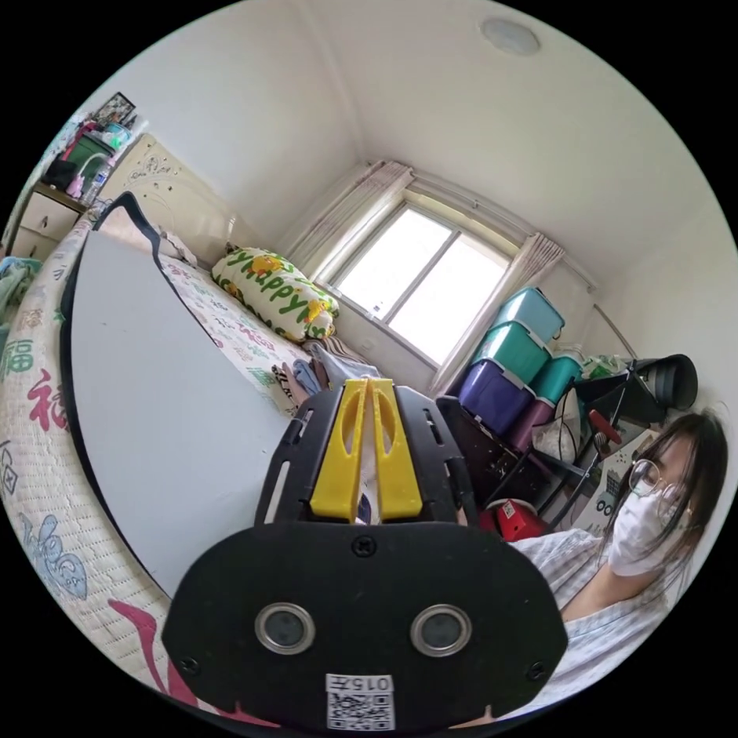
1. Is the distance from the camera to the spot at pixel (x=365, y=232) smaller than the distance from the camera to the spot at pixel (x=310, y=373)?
No
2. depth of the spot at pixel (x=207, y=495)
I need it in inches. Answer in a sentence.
The z-distance from the camera to the spot at pixel (x=207, y=495) is 7in.
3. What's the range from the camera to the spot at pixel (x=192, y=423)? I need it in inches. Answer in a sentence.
Measured from the camera, the spot at pixel (x=192, y=423) is 11in away.
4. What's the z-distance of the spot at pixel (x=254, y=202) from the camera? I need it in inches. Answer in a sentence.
Seen from the camera, the spot at pixel (x=254, y=202) lies at a depth of 65in.
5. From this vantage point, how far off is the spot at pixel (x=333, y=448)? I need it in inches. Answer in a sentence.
The scene depth at the spot at pixel (x=333, y=448) is 3in.
